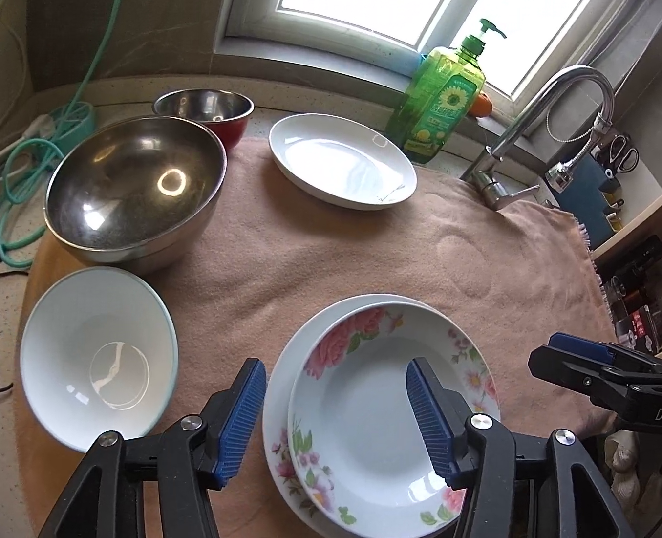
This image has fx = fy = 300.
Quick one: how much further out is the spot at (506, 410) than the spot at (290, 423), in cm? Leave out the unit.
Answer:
9.8
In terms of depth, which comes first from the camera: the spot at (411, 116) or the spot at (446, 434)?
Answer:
spot at (446, 434)
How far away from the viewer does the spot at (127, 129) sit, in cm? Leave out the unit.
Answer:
19.2
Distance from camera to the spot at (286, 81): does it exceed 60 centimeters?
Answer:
no
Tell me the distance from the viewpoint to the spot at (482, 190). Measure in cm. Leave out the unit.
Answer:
42.3
